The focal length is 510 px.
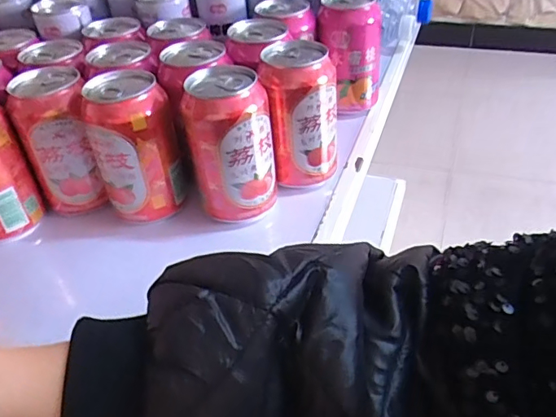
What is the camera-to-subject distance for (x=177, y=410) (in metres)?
0.21

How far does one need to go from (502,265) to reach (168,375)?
16.1 cm

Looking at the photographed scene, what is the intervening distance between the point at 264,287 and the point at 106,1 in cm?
43.5

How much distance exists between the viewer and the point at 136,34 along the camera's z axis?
491mm

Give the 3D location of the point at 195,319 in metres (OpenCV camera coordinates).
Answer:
(-0.036, 0.049, 0.226)

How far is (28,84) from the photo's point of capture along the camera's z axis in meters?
0.40

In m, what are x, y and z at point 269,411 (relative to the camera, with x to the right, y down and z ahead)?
(-0.004, 0.088, 0.224)

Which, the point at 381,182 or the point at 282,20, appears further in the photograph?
the point at 381,182

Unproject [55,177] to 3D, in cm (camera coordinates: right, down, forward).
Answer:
(-17.9, -2.5, 41.7)

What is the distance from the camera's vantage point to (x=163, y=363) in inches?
8.67

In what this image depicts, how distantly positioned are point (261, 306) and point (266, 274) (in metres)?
0.02

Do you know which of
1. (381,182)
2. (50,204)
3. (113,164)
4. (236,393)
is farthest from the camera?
(381,182)

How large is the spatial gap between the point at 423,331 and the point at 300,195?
0.22 m

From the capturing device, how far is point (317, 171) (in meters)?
0.45

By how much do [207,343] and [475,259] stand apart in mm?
137

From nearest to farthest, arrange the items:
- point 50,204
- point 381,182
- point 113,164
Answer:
point 113,164 → point 50,204 → point 381,182

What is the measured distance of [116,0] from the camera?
0.53 metres

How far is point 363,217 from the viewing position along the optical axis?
111.6 cm

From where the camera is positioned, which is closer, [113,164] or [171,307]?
[171,307]

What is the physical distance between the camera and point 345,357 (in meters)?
0.23

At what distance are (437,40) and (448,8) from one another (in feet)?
0.53

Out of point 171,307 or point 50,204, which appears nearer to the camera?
point 171,307

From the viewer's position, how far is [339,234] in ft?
1.57
